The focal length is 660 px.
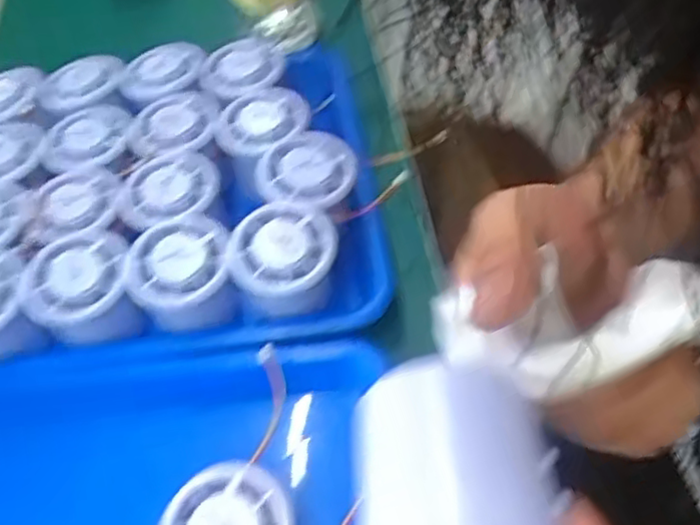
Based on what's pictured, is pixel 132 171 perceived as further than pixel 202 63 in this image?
No

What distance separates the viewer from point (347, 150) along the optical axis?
1.341ft

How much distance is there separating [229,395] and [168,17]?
20.11 inches

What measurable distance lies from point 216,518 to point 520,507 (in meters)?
0.15

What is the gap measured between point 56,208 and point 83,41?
483 millimetres

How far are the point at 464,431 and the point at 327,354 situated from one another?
0.19 m

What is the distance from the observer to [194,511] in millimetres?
285

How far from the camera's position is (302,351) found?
36.1cm

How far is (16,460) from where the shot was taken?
36.0 centimetres

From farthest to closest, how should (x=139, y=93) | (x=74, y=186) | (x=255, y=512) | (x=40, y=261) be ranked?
(x=139, y=93) → (x=74, y=186) → (x=40, y=261) → (x=255, y=512)

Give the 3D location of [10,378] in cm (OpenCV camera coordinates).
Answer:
(-18.6, 6.3, 35.8)

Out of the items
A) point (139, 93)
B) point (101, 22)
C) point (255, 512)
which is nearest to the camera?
point (255, 512)

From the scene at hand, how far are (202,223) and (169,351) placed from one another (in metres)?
0.07

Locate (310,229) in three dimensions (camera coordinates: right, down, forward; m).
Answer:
(-0.022, -0.018, 0.369)

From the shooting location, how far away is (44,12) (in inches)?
28.94

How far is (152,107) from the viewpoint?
43.0 centimetres

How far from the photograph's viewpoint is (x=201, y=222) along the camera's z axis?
0.38 metres

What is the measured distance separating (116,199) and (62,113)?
0.09 meters

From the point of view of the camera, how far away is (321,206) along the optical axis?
0.38 m

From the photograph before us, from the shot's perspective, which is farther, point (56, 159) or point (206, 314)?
point (56, 159)

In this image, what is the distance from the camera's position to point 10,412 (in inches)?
14.06

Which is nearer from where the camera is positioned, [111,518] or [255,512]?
[255,512]

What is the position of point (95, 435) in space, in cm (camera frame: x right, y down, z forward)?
(-14.1, 9.5, 36.3)
